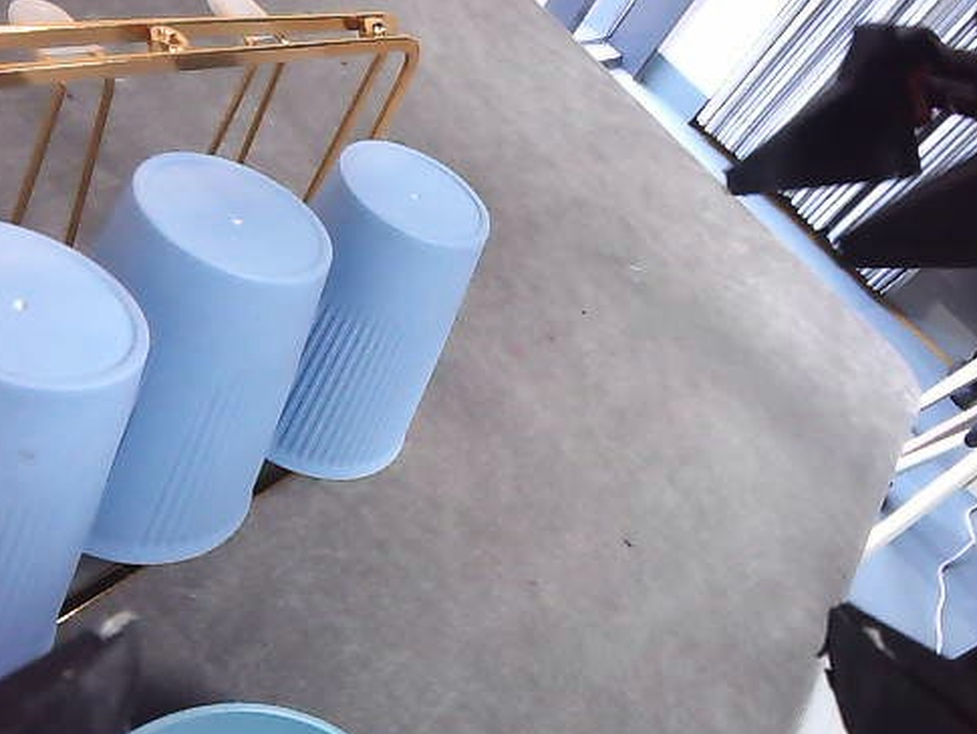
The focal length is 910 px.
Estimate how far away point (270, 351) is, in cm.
25.8
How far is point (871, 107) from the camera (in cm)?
27.9
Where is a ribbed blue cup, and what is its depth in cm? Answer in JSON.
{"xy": [403, 220], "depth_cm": 29.8}
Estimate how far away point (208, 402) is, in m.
0.258
